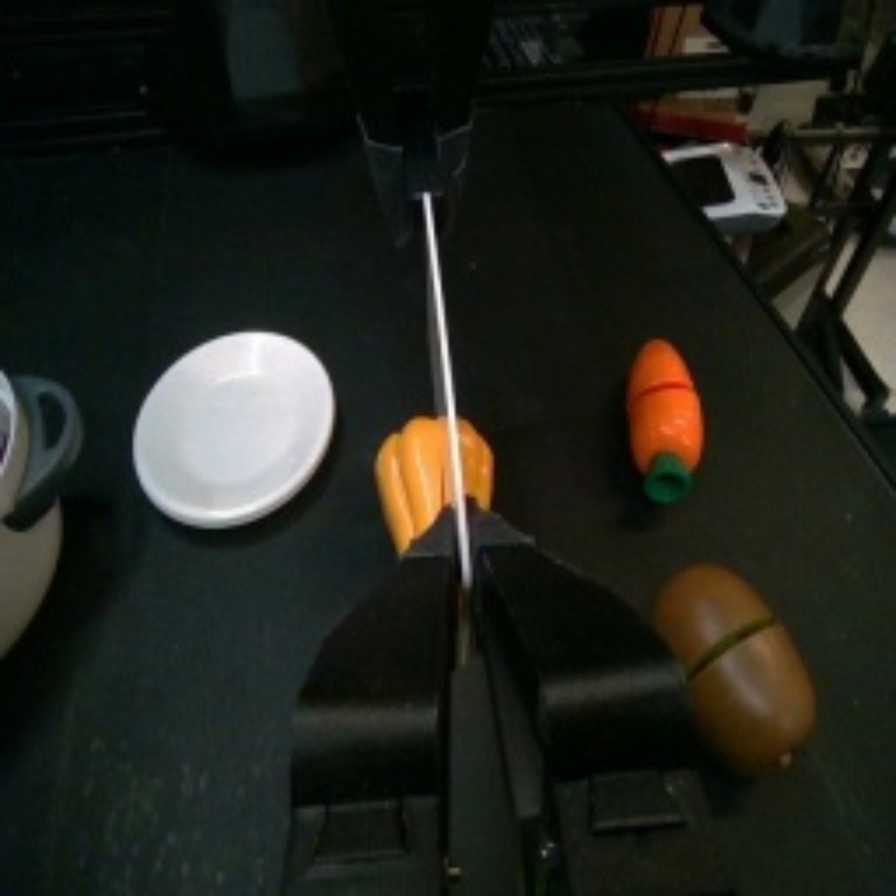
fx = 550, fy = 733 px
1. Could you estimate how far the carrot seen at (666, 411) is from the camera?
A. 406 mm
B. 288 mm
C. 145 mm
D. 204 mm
B
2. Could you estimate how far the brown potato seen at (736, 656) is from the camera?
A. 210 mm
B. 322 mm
A
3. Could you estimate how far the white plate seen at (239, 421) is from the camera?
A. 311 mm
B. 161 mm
A
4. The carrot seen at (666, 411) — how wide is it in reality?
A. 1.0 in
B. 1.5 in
B
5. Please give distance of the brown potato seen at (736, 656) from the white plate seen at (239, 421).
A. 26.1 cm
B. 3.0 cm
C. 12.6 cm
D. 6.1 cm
A
